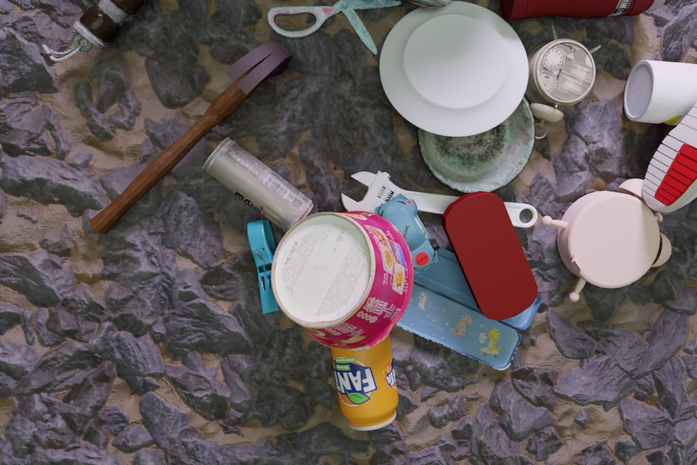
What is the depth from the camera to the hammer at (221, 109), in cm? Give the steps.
Edges: (90, 221), (283, 45)
Physical size across the line of sight: about 31.6 cm
Size in the image = sqrt((283 - 90)^2 + (221 - 45)^2) = 261 px
Focal length: about 590 px
Depth = focal length * physical size / size in the image = 590 * 31.6 / 261 = 71.4 cm
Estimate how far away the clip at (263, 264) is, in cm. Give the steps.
Edges: (258, 220), (276, 311)
Physical size across the line of sight: about 12.1 cm
Size in the image = sqrt((276 - 258)^2 + (311 - 220)^2) = 93 px
Depth = focal length * physical size / size in the image = 590 * 12.1 / 93 = 76.8 cm
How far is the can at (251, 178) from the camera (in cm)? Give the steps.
Edges: (213, 151), (301, 219)
Physical size across the line of sight: about 14.1 cm
Size in the image = sqrt((301 - 213)^2 + (219 - 151)^2) = 111 px
Depth = focal length * physical size / size in the image = 590 * 14.1 / 111 = 74.9 cm
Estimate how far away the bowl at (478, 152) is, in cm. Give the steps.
Edges: (421, 156), (534, 121)
Physical size across the line of sight: about 15.7 cm
Size in the image = sqrt((534 - 421)^2 + (156 - 121)^2) = 118 px
Depth = focal length * physical size / size in the image = 590 * 15.7 / 118 = 78.5 cm
